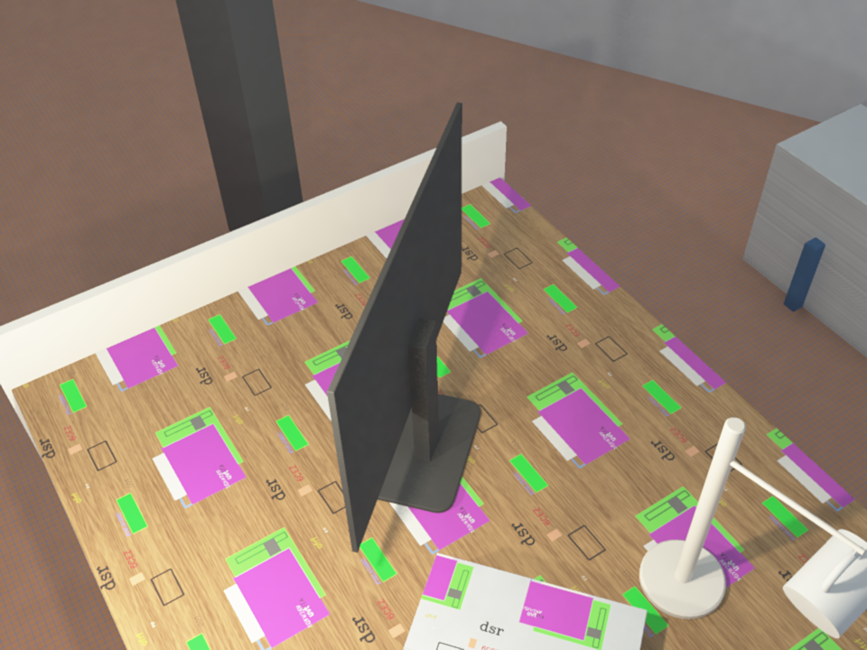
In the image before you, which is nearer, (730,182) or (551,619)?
(551,619)

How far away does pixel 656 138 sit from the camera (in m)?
3.24

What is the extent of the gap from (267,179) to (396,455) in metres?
1.12

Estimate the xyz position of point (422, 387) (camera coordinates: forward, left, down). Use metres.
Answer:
(1.404, 0.016, 0.090)

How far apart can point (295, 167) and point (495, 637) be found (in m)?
1.50

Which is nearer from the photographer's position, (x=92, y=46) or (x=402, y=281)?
(x=402, y=281)

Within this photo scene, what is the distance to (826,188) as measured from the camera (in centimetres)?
245.0

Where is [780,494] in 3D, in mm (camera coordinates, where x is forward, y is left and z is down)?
(1125, -400, 195)

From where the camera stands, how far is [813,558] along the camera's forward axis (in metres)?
1.14

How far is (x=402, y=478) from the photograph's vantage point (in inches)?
59.77

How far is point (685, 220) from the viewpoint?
116.53 inches

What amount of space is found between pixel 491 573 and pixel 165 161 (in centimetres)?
226.4

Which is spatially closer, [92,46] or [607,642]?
[607,642]

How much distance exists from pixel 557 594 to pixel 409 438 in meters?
0.37

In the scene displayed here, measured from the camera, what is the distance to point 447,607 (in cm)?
132.5

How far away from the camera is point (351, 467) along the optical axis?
117.5cm

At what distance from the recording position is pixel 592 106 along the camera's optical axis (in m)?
3.37
